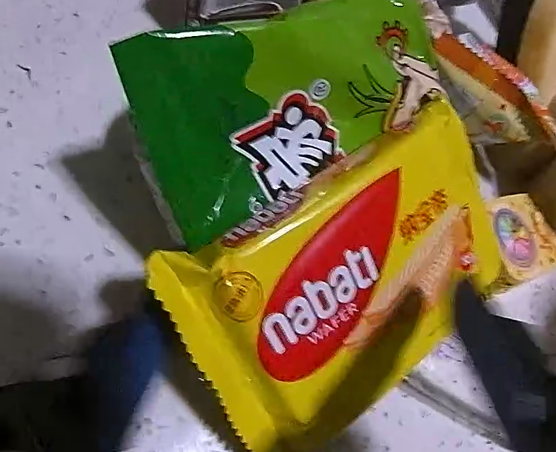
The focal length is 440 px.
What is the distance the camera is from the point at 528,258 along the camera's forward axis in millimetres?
182

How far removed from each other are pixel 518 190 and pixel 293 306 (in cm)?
18.6

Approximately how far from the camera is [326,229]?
4.14 inches

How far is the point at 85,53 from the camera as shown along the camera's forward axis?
6.25 inches

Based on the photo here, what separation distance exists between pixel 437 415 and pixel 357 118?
0.114m

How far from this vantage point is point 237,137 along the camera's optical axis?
0.102 meters

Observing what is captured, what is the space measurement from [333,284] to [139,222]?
6.9cm

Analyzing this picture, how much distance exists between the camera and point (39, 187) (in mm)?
129

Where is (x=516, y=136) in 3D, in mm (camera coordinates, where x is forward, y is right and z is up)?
(191, 119, 43)

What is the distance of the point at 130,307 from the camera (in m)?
0.125

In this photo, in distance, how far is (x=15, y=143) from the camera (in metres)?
0.131

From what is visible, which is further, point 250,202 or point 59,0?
point 59,0

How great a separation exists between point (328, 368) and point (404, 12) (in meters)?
0.116

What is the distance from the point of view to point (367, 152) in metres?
0.114

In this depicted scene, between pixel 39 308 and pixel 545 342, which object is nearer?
pixel 39 308

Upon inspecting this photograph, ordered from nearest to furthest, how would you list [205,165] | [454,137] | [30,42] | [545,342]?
[205,165] → [454,137] → [30,42] → [545,342]

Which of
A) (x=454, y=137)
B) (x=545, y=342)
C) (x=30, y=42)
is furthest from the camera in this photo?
(x=545, y=342)

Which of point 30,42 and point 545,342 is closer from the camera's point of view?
point 30,42

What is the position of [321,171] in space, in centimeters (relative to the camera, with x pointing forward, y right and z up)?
(11.1, 1.1, 1.4)

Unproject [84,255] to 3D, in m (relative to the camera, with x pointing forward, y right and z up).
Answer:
(0.126, -0.061, -0.010)

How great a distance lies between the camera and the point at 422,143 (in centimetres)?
11.8

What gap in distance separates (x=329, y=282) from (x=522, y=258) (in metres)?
0.124

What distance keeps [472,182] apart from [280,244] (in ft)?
0.246
